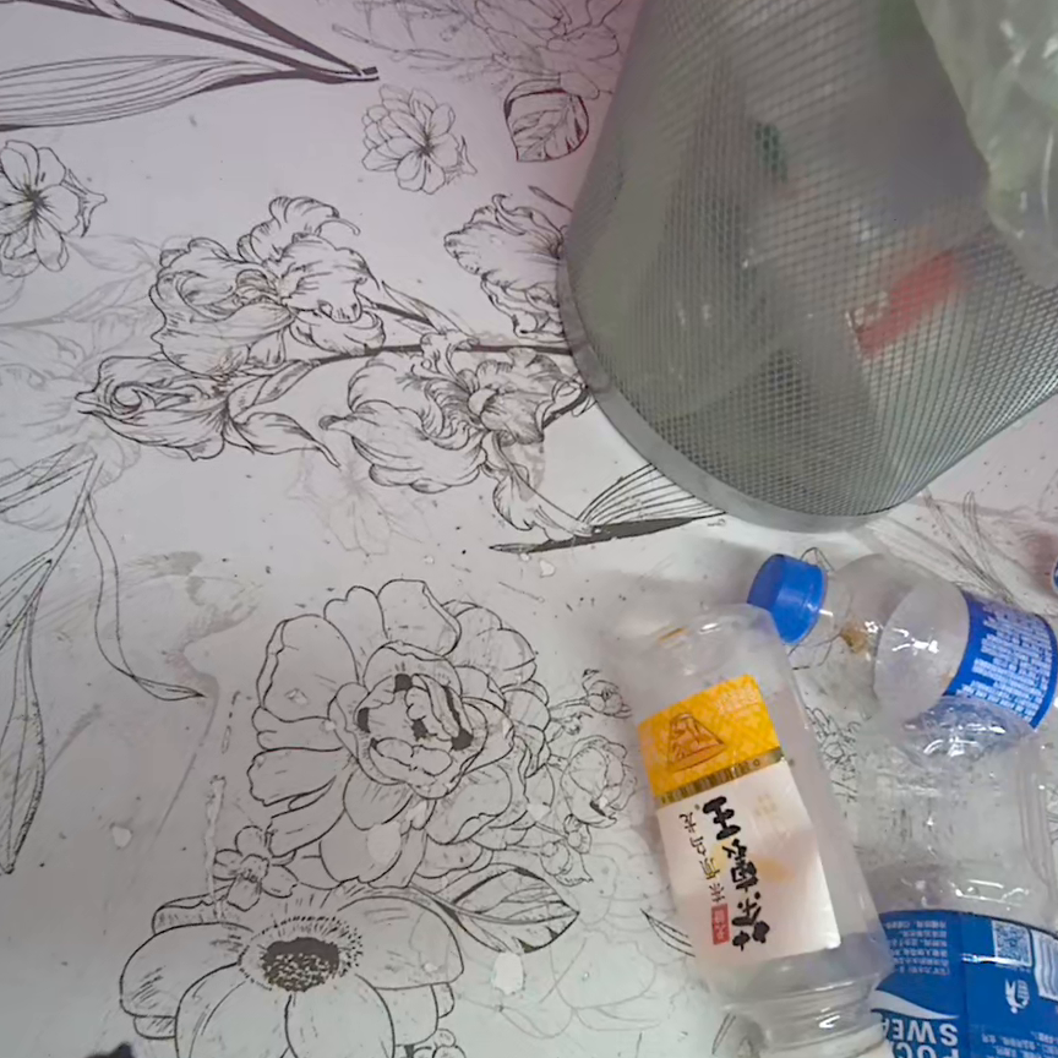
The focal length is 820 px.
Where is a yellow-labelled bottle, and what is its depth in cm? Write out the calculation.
Location: (775, 912)
Endpoints: (672, 894), (850, 836)
Size in the image = √((850 − 672)² + (894 − 836)²) = 187 px
True size ≈ 6.4 cm
Distance from the camera = focal length × true size / size in the image = 820 × 6.4 / 187 = 28.1 cm
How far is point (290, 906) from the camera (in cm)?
26.4
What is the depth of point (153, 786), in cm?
26.5
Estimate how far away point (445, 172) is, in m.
0.402
